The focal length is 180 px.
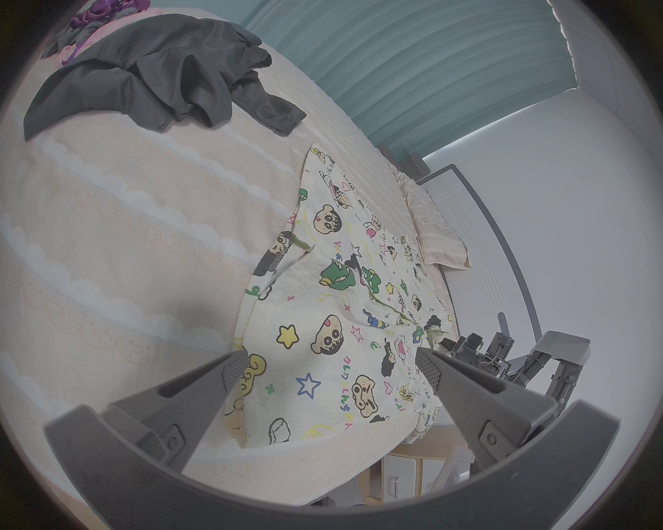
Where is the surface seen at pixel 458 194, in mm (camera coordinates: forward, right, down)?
(1093, 936, -521)

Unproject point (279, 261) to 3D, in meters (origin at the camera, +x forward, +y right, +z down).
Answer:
(0.171, -0.050, -0.004)

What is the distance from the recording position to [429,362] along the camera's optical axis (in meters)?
0.079

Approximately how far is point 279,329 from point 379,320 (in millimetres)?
174

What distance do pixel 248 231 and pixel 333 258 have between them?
0.100 m

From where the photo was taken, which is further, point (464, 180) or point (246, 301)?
point (464, 180)

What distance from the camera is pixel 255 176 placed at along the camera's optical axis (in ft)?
0.619

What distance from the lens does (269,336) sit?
13.8 cm

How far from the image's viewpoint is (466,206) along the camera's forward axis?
1.029m

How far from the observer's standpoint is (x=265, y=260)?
16.2 cm

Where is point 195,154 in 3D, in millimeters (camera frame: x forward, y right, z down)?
(138, -140, -115)

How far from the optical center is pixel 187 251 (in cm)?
11.3

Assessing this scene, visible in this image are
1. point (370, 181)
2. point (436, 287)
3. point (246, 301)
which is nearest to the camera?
point (246, 301)

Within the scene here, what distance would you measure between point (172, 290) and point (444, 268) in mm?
1214

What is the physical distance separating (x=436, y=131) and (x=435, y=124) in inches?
3.04

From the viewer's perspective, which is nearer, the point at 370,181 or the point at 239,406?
the point at 239,406

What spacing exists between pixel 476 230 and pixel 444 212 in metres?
0.271

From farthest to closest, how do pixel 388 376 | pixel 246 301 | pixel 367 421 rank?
pixel 388 376 > pixel 367 421 > pixel 246 301

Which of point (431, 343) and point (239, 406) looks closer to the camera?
point (239, 406)

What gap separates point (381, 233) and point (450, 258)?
671 mm

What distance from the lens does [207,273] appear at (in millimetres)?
120

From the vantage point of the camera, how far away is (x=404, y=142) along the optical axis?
1.394 m

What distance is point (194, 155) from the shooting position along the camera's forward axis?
0.136 meters
